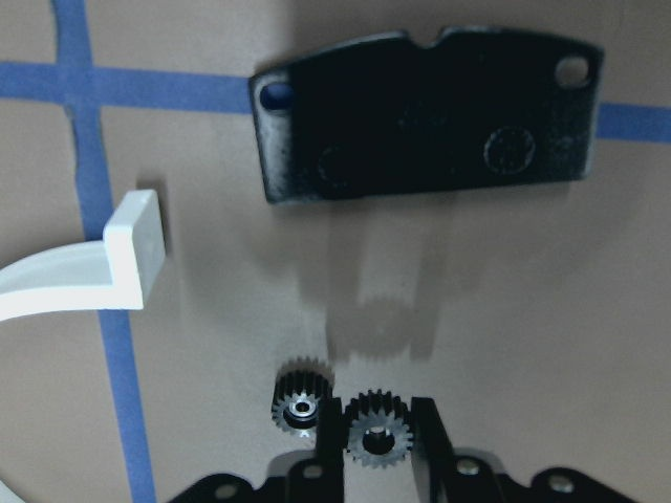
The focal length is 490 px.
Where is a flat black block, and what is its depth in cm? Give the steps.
Location: (425, 110)
Edge pixels: (254, 125), (598, 97)
Span in the image = sqrt((598 - 254)^2 + (125 - 97)^2) = 345 px
Actual span: about 8.9 cm
Distance from the camera = focal length * actual span / span in the image = 490 * 8.9 / 345 = 12.6 cm
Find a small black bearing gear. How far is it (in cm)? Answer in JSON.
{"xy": [375, 437], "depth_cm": 14.7}
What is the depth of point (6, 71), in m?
0.13
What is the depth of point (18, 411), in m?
0.18
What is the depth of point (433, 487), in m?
0.12
